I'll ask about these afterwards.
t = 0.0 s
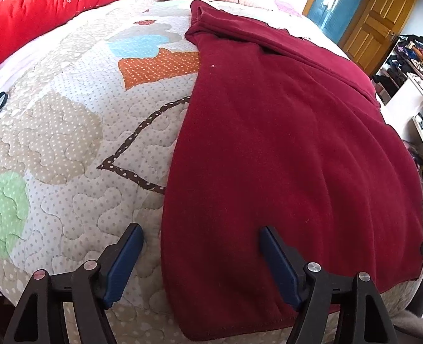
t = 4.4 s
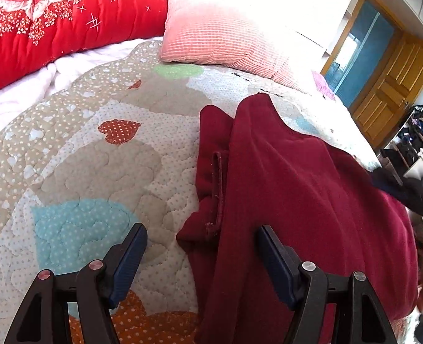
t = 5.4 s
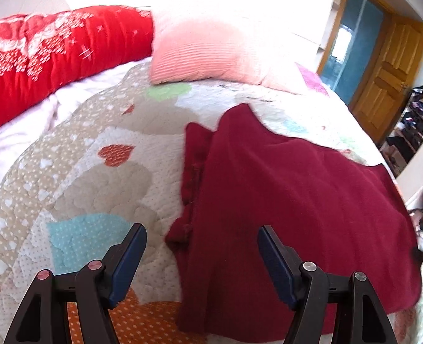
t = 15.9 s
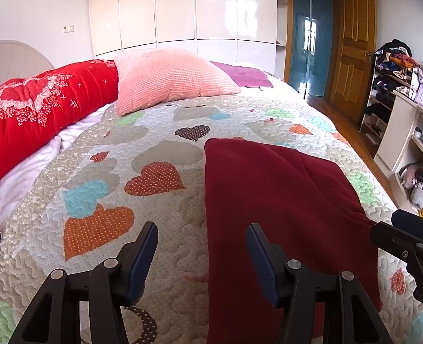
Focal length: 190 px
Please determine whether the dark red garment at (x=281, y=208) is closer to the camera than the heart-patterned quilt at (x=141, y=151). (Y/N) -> Y
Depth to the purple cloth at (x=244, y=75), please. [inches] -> 32.6
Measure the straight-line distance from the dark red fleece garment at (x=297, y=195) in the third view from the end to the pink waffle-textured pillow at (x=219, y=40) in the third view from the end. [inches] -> 12.5
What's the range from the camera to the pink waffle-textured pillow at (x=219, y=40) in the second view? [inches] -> 12.0
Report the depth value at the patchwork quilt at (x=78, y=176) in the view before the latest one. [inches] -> 7.1
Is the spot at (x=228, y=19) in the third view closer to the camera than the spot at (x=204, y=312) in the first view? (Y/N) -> N
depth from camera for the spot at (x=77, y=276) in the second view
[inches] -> 2.3
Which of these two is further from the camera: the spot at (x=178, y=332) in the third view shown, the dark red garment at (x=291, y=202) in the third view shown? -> dark red garment at (x=291, y=202) in the third view shown
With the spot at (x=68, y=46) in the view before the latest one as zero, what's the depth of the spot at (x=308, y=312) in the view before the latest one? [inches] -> -8.0
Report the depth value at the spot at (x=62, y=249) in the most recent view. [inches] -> 7.2
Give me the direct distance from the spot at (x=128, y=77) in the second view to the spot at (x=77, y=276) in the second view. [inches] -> 11.5
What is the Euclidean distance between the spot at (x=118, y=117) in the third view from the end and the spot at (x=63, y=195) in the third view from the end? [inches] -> 4.4
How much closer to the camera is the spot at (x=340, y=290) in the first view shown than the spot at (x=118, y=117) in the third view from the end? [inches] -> 5.4
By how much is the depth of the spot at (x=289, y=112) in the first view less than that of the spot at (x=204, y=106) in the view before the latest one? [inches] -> 6.3
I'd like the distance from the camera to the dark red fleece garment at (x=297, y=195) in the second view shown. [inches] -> 5.8
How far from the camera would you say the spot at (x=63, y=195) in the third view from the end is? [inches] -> 4.7
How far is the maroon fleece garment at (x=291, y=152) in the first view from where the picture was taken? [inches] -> 5.7
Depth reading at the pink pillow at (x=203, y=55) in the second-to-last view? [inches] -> 13.4
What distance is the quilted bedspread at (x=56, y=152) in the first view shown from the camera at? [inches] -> 4.6
